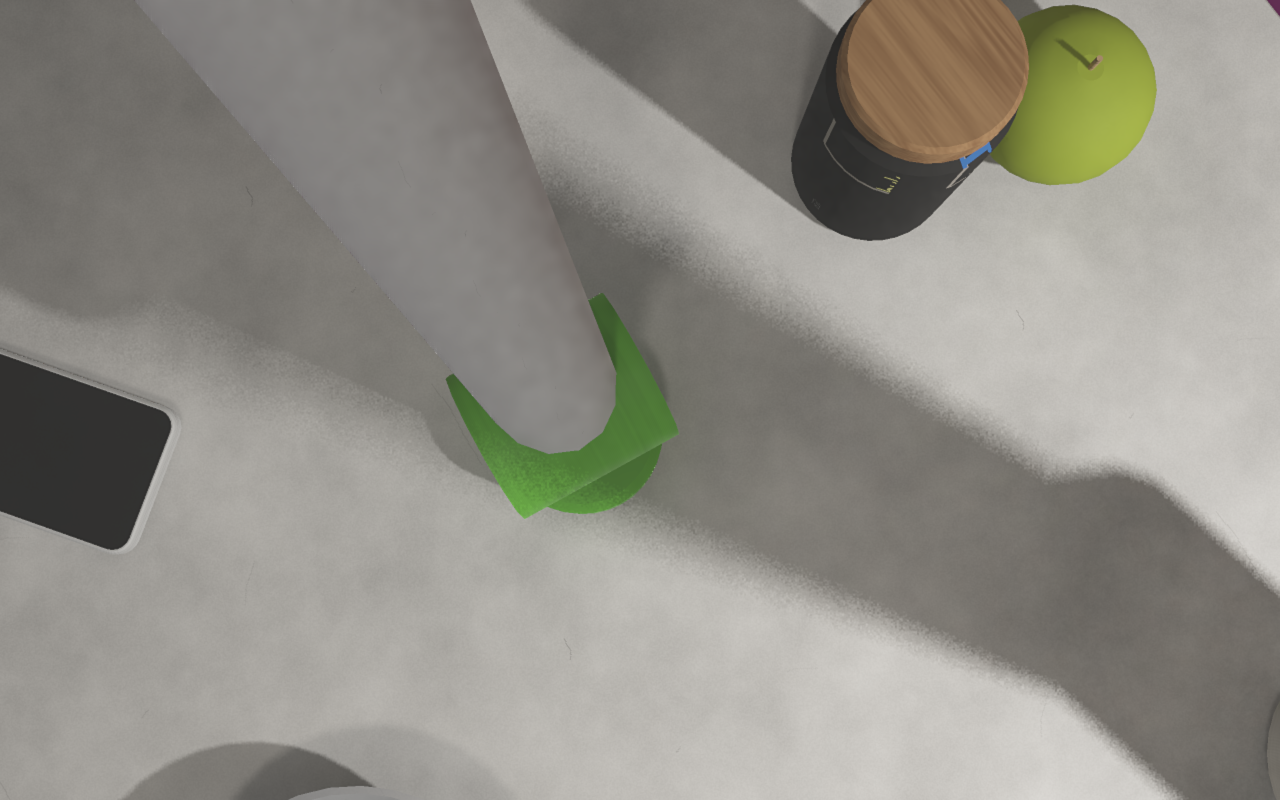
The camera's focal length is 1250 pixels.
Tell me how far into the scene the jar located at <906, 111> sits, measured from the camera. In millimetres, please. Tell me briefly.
The z-distance from the camera to the jar located at <906, 111> is 439 mm.
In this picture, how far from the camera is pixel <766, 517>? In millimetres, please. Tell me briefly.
Pixel <766, 517> has a depth from the camera of 557 mm.
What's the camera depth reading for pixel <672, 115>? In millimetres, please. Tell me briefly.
From the viewpoint of this photo, pixel <672, 115> is 575 mm away.
